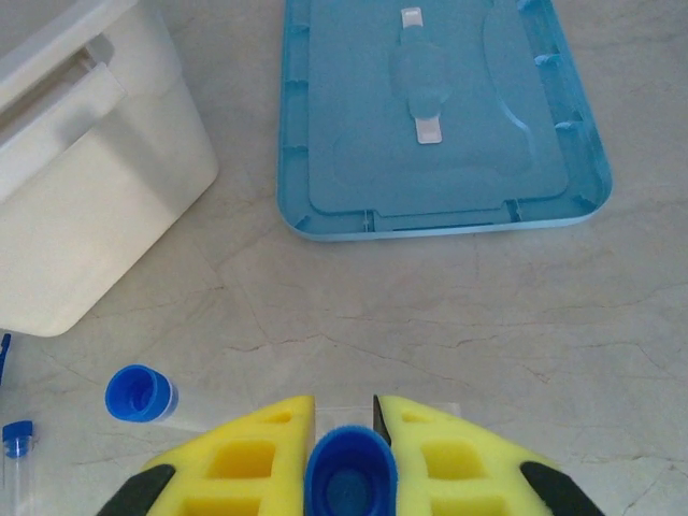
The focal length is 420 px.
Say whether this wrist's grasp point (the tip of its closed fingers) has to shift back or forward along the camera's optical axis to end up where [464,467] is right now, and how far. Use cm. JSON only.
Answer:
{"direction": "back", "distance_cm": 2.2}

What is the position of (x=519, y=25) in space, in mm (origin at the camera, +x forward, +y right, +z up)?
(384, 166, 215)

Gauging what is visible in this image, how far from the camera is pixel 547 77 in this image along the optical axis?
35.5 cm

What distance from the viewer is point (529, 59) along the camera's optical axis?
0.365 meters

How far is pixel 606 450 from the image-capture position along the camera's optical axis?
9.55 inches

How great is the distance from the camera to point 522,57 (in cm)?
36.7

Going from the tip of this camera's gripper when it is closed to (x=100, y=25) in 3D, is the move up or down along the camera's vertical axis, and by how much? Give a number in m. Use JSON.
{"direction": "up", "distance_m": 0.140}

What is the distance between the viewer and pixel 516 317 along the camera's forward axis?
28.0 centimetres

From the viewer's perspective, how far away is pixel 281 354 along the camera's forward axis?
0.286 m

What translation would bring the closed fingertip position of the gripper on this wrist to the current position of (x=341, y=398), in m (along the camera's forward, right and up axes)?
(0.177, 0.000, -0.054)

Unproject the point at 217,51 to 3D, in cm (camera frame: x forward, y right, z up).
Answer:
(41.9, -12.1, 20.8)

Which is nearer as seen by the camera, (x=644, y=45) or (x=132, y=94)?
(x=132, y=94)

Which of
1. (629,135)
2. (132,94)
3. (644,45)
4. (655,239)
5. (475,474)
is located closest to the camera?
(475,474)

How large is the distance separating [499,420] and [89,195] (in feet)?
0.914

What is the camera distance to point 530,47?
371 millimetres

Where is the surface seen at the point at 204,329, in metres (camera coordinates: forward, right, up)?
(0.299, -0.095, -0.050)

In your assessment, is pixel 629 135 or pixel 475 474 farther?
pixel 629 135

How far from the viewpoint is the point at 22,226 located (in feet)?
0.722

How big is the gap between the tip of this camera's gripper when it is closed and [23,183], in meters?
0.171

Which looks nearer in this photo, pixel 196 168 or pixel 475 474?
pixel 475 474

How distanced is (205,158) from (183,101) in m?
0.055

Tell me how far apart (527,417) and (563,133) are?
218mm

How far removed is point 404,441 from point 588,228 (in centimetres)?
29.1

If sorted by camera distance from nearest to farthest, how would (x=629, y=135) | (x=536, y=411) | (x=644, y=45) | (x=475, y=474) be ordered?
(x=475, y=474), (x=536, y=411), (x=629, y=135), (x=644, y=45)

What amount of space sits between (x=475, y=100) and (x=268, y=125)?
0.586 feet

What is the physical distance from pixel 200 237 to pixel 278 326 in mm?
99

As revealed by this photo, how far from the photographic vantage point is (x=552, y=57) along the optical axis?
0.360m
